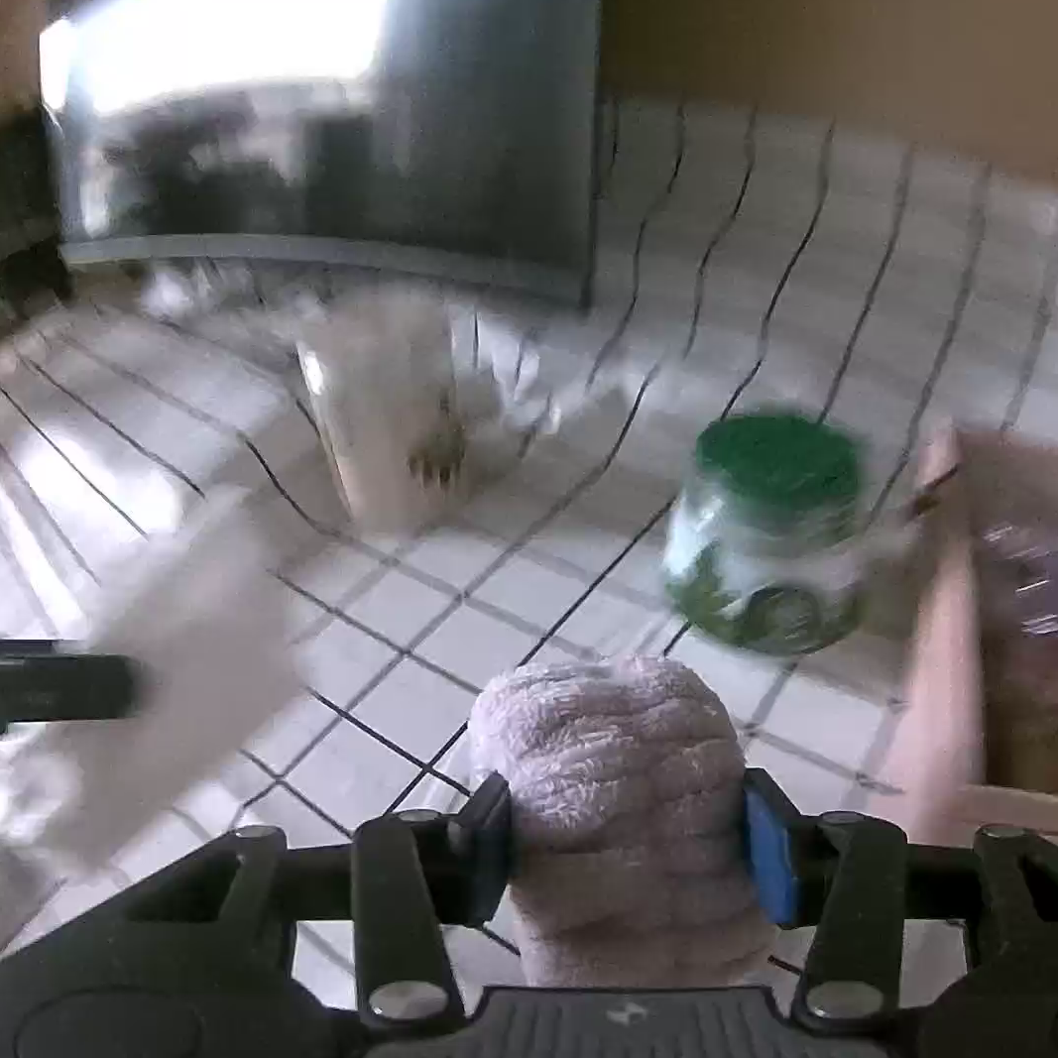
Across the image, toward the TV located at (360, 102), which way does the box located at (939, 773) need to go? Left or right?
Left
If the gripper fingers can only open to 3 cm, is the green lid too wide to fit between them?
Yep
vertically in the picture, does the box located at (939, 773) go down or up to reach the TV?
Up
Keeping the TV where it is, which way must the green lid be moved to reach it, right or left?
Left
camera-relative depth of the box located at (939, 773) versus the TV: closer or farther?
Closer
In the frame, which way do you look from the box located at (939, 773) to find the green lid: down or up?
Up
